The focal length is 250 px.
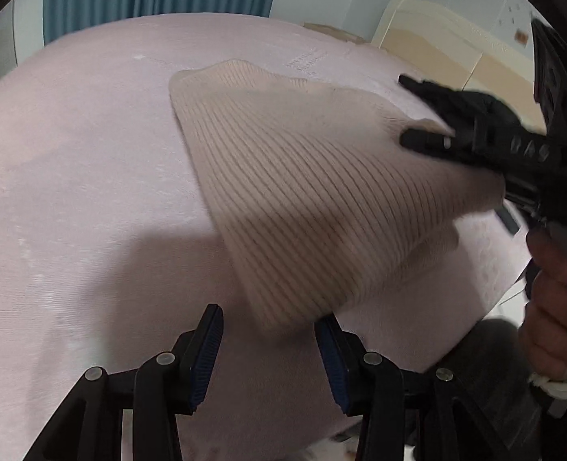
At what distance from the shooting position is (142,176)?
16.8cm

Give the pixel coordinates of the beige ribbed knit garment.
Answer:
[313,193]

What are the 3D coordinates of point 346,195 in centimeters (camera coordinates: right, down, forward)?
(3.4, -1.9, 13.0)

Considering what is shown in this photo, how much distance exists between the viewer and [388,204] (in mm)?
126

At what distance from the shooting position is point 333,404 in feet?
0.380

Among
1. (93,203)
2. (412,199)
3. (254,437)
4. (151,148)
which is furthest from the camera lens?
(151,148)

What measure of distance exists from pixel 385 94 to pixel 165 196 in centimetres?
56.0

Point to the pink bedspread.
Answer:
[69, 168]

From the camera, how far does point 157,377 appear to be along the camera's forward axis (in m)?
0.059

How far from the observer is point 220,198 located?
15.3 cm

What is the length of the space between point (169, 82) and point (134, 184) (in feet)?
0.667

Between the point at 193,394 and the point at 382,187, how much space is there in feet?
0.419

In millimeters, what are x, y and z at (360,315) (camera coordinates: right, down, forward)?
(51, 54, 152)

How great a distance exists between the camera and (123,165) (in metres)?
0.171

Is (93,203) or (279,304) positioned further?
(93,203)

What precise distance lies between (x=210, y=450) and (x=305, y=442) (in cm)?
5.1

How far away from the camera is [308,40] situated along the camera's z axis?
733 mm

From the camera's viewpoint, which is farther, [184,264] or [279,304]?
[184,264]

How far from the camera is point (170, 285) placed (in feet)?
0.430
